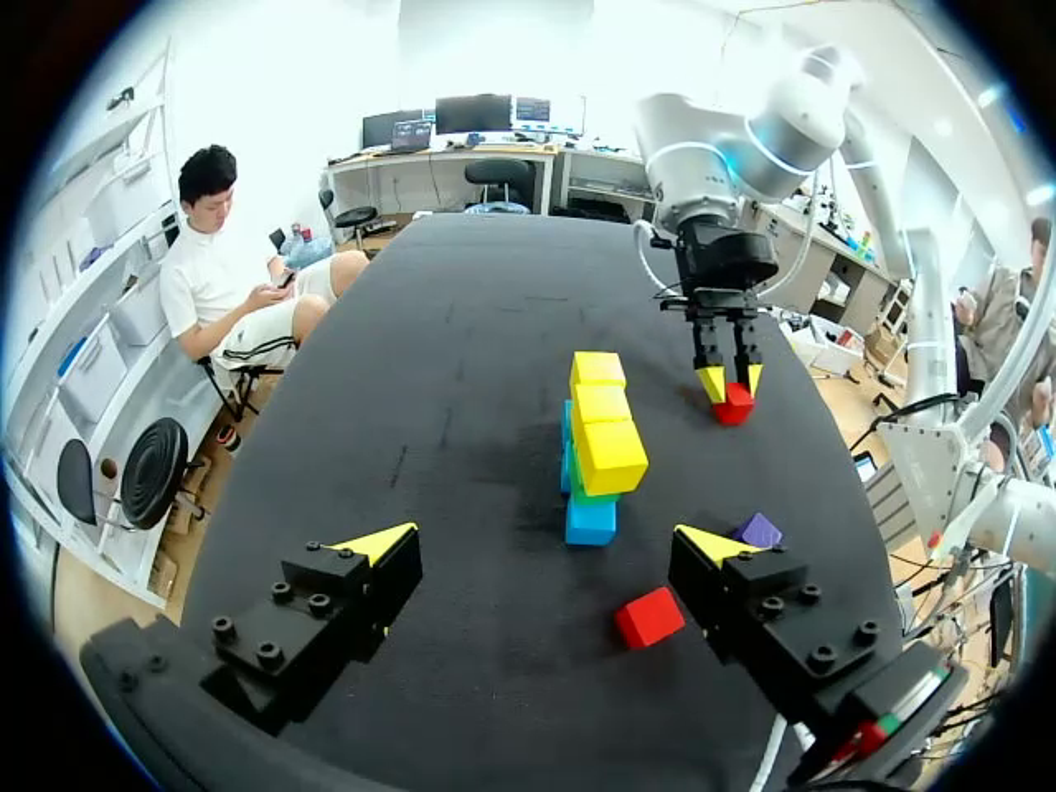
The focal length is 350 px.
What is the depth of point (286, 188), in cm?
149.8
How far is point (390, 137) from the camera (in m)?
2.108
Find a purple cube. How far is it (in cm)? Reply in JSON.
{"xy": [756, 532], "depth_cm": 21.1}
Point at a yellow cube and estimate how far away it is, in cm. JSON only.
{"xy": [611, 452], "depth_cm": 18.2}
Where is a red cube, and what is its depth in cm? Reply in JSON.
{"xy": [647, 619], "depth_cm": 17.3}
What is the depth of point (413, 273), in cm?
48.0
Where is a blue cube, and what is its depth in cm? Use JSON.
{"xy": [588, 520], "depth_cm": 21.6}
